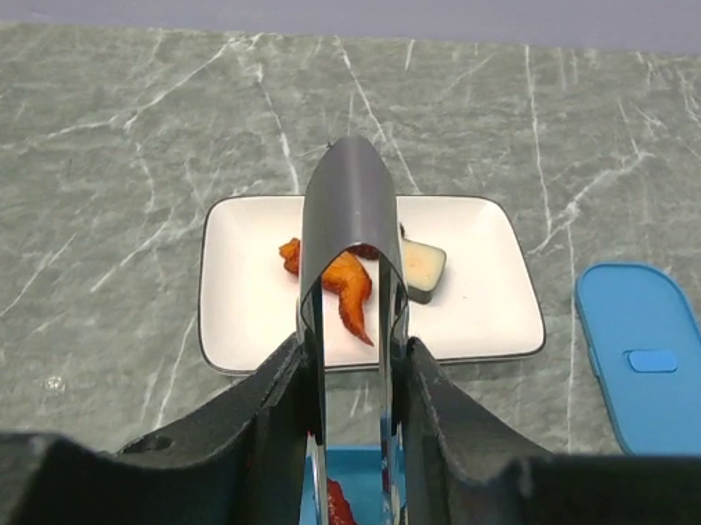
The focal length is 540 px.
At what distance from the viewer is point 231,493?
0.206 ft

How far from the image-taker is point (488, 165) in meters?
0.540

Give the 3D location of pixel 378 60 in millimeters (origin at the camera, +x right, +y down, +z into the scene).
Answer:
(32, -229, 620)

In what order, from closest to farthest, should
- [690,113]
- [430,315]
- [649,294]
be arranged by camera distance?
[430,315] < [649,294] < [690,113]

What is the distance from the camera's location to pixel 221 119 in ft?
1.750

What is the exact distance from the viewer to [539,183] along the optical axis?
53.4cm

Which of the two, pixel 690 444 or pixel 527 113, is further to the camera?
pixel 527 113

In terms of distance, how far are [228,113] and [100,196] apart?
0.148 meters

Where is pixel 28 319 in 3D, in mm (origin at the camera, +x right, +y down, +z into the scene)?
(-227, 41, 391)

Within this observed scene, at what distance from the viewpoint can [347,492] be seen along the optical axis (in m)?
0.333

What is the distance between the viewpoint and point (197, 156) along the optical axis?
500mm

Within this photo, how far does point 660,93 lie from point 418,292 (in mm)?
474

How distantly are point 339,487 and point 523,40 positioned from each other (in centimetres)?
59.1

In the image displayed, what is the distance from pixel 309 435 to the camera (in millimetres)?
126

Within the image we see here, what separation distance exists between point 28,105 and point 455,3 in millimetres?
460

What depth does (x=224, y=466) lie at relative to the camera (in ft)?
0.205

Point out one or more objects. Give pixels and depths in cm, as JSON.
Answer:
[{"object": "white plate", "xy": [252, 322], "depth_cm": 39.2}, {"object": "box floor", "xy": [357, 466], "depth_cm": 33.4}, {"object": "whitish cube", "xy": [423, 265], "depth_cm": 41.8}]

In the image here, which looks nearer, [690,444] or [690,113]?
[690,444]
